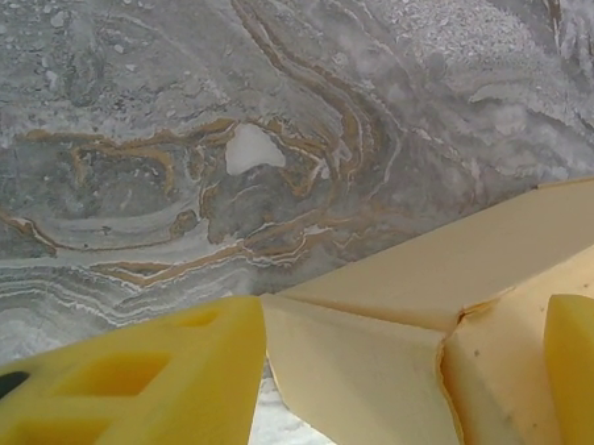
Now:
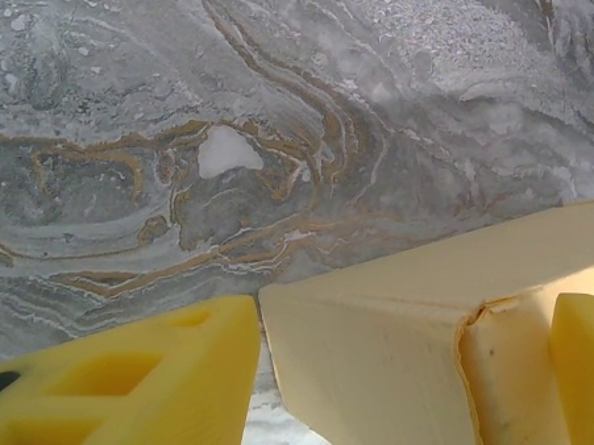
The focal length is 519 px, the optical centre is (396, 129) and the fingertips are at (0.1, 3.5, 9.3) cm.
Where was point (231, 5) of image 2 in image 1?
[257, 4]
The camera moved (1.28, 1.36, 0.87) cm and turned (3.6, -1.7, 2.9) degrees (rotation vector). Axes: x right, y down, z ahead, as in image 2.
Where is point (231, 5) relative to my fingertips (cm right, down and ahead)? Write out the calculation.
In image 1: (257, 4)
Lens distortion: small
Without the rotation = (257, 4) rotated by (-3.6, 1.7, -2.9) degrees = (270, 45)
Disparity in y = 45 - 5 = 40 px
Pixels from centre = 45 - 129 = -84 px
Depth = (focal length * move down - pixels from centre * move ahead) / disparity = (519 * 1.36 - (-84) * 0.87) / 40 = (705.84 - (-73.08)) / 40 = 778.92 / 40 = 19.5 cm
Right of the camera = (x - centre x) * depth / focal length = (231 - 396) * 19.5 / 519 = -6.2 cm
Down from the camera = (y - centre y) * depth / focal length = (5 - 129) * 19.5 / 519 = -4.7 cm
From the fingertips = (right, down, depth) - fingertips = (-6.2, -4.7, 19.5) - (0.1, 3.5, 9.3) = (-6.3, -8.2, 10.2) cm
Would closing now pinch that exact spot? no
